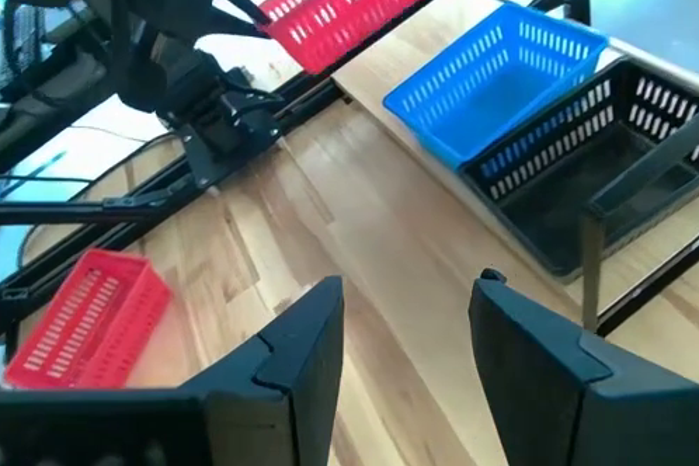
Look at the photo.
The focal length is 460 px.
**Question:** If a tool sits on the right side of the black basket there in the camera's view and pushes it sideways, will the black basket there move away from the gripper?
**Answer:** no

**Question:** Should the camera pan right to bring the black basket there to the centre of the shot?
**Answer:** yes

**Question:** With pixel x increasing to the right, is the image centre's x minus the blue basket at pixel (524, 55)'s x-coordinate negative or positive?
**Answer:** negative

